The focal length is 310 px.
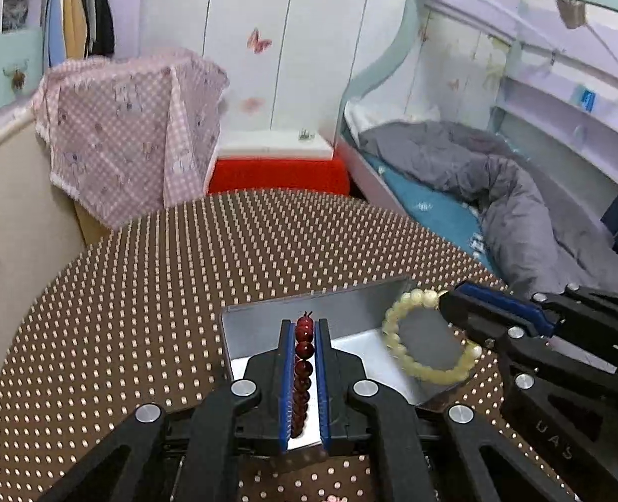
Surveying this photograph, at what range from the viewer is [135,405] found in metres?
0.175

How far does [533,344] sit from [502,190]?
3.476 ft

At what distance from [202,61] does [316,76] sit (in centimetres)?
64.2

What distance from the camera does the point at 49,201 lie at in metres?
0.714

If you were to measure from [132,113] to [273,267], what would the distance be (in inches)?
29.89

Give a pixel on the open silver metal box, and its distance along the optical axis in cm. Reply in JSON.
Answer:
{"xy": [252, 338], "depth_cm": 20.4}

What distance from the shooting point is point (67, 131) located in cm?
68.5

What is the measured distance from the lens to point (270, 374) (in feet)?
0.282

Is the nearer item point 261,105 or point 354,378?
point 354,378

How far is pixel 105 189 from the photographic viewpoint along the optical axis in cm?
83.2

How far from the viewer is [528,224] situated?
724 mm

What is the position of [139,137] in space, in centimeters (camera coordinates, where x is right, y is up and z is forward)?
(-50.1, 33.7, 77.3)

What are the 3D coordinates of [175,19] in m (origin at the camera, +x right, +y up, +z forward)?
(-0.631, 1.106, 1.062)

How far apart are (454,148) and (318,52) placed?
0.832 meters

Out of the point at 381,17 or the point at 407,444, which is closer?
the point at 407,444

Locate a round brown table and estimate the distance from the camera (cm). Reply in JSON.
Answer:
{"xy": [128, 318], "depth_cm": 23.1}

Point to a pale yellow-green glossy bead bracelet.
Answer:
(427, 338)

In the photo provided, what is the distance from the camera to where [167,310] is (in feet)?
0.807

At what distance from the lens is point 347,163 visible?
1.561 m

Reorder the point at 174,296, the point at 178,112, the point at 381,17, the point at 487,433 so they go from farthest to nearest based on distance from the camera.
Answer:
the point at 381,17 → the point at 178,112 → the point at 174,296 → the point at 487,433
